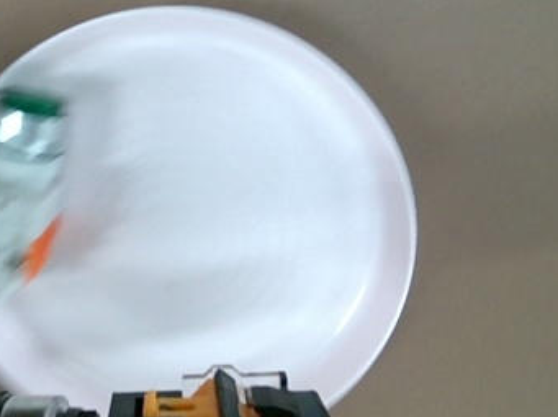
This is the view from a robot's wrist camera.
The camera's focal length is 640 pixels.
Input: Judging by depth only, is point (354,26) nearer to the viewer than point (175,393)? Yes or no?
Output: No
Input: How far apart, point to point, are point (99,113) and point (69,51)? Give it in centimetres.
Output: 2.7 centimeters
Input: Can you tell me which is farther away, point (66,373) or point (69,51)?
Output: Point (66,373)
Input: What's the z-distance of point (342,269) from the camera? Give it in centimetres.
Output: 26.7 centimeters
Input: Now find how far point (354,26) is from point (522,54). Give it in centimetres.
Output: 6.6 centimeters
Input: depth from camera for point (99,113)
Give it in centimetres.
Output: 24.1 centimeters
